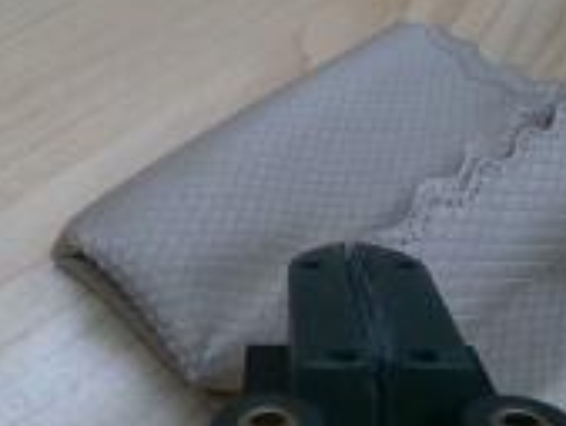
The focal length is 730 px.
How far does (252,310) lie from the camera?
0.142 m

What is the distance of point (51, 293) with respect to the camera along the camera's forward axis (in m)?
0.157

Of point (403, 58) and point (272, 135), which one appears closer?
point (272, 135)

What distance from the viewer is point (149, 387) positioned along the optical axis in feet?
0.480

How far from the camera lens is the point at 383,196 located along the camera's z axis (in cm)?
17.5

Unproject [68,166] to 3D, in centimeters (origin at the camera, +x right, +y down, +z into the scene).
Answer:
(-5.2, -1.1, 17.8)

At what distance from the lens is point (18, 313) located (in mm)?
153

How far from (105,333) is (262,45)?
0.334 feet

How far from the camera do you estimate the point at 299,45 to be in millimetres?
218

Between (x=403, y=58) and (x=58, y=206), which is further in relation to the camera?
(x=403, y=58)

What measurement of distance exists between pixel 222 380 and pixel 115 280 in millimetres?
32

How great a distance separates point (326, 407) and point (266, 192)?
9.3cm

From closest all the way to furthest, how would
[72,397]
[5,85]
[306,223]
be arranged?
[72,397], [306,223], [5,85]

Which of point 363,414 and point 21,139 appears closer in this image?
point 363,414

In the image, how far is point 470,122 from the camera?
196 mm

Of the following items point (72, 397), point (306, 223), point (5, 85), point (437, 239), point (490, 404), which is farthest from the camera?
point (5, 85)

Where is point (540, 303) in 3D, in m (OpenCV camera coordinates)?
(0.062, 0.022, 0.174)

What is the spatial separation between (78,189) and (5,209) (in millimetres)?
17

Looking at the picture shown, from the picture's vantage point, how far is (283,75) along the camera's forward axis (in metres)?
0.209

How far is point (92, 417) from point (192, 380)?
22mm

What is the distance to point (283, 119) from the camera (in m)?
0.182

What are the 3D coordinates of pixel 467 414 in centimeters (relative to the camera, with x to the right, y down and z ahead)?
(1.8, 2.0, 7.1)
